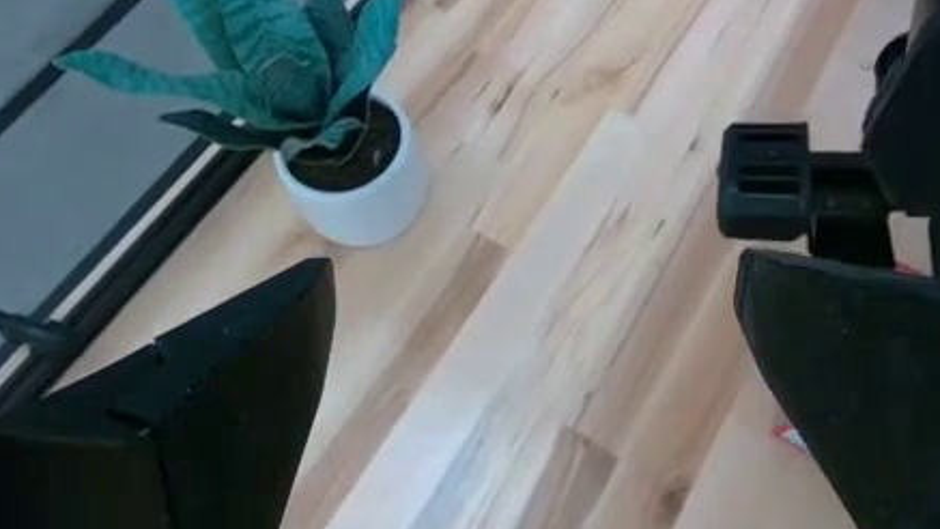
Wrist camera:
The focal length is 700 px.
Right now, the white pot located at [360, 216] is 0.389 meters from the gripper tips.
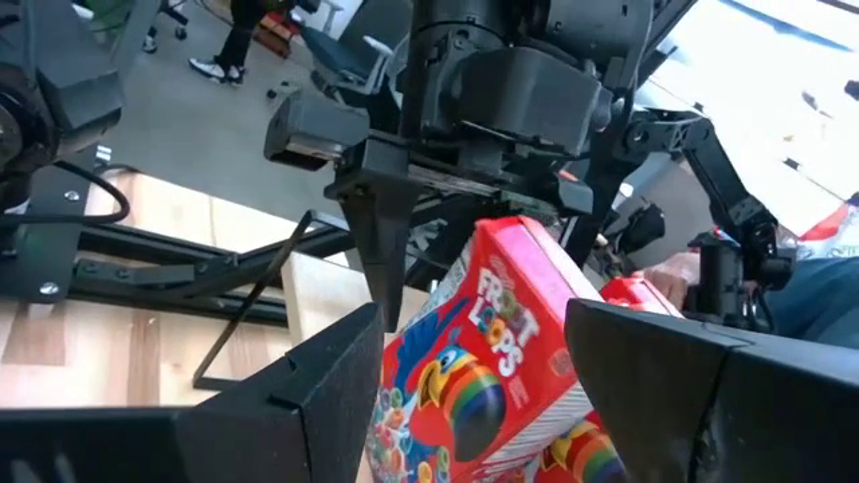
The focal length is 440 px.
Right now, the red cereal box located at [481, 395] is 0.076 meters from the gripper tips.
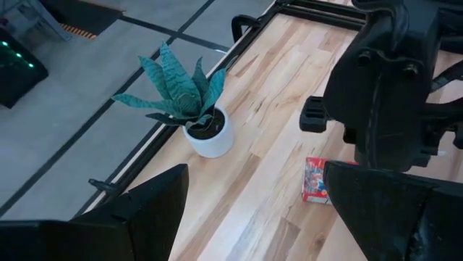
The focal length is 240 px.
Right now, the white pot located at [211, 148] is 0.386 meters from the gripper tips.
